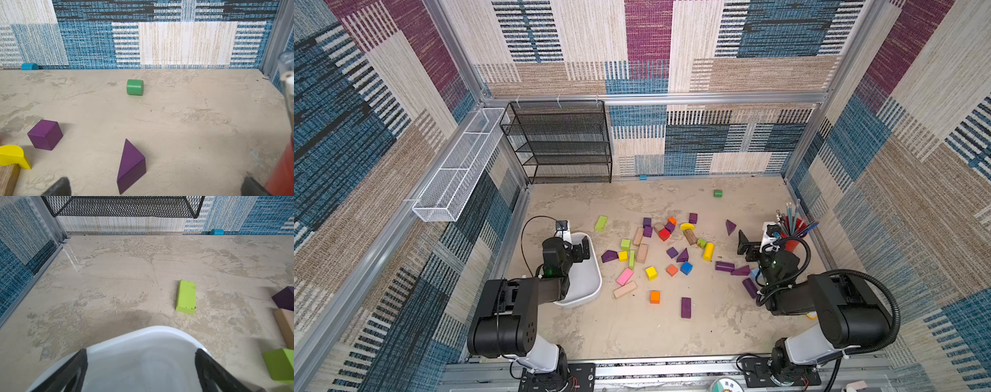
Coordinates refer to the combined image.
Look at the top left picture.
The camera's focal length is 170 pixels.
**What's the left-right separation from the fingertips to the purple triangular block seen at <131, 166>?
(A) right 1.2 inches
(B) left 1.2 inches**
(B) left 1.2 inches

**how much further does the gripper need to advance to be level with the purple triangular block seen at <131, 166>
(A) 0.9 inches
(B) 3.3 inches
(C) 1.8 inches**
(B) 3.3 inches

